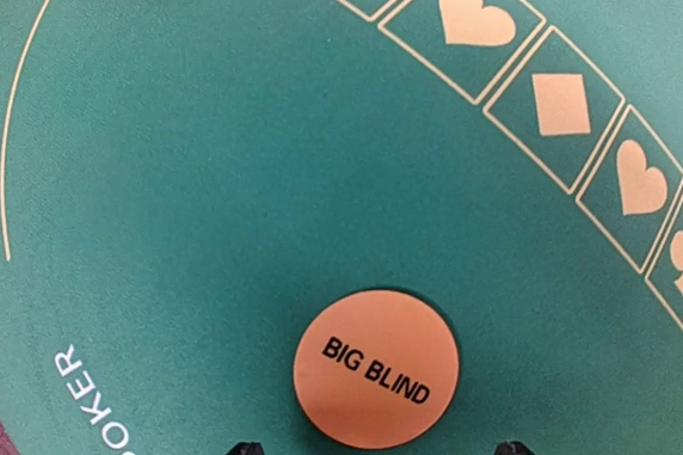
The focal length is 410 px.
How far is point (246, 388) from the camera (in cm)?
11.2
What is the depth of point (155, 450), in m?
0.107
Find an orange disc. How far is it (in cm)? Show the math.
Position in the image: (379, 356)
Edges: (319, 427), (435, 311)
Size in pixels = √((435 − 319)² + (427 − 311)²) = 164 px
Real size ≈ 5.0 cm
Distance = focal length × real size ÷ size in pixels = 410 × 5.0 ÷ 164 = 12.5 cm
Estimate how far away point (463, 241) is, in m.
0.123
